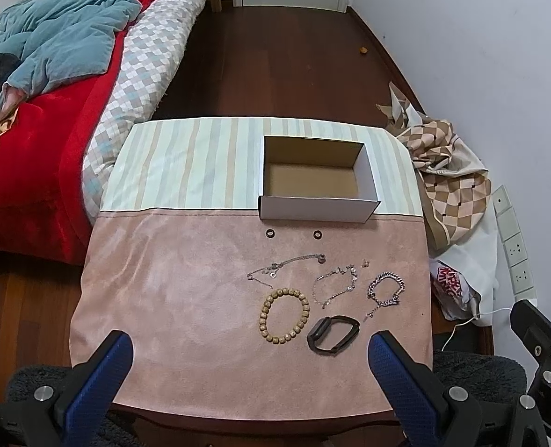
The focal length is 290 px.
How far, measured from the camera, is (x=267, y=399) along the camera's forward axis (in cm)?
33.4

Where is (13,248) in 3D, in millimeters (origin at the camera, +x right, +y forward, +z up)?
(-755, 573, -52)

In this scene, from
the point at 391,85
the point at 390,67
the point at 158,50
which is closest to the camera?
the point at 158,50

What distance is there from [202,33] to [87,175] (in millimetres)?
1652

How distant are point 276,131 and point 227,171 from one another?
0.137 m

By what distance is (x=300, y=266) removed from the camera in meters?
0.427

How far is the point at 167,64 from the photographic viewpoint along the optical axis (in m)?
0.684

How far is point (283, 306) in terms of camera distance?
39.7cm

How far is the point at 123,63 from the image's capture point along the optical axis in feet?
2.034

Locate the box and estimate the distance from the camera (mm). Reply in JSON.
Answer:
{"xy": [317, 208], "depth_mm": 425}

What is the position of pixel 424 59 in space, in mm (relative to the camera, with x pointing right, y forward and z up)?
(745, 1105, 819)

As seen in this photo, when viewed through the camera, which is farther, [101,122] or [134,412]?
[101,122]

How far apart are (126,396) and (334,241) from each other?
396 mm

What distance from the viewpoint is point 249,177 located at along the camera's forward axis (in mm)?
495

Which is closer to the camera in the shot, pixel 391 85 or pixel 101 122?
pixel 101 122

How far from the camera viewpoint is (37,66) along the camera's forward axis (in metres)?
0.510

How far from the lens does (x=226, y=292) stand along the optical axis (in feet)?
1.314

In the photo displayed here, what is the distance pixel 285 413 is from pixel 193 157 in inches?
17.83
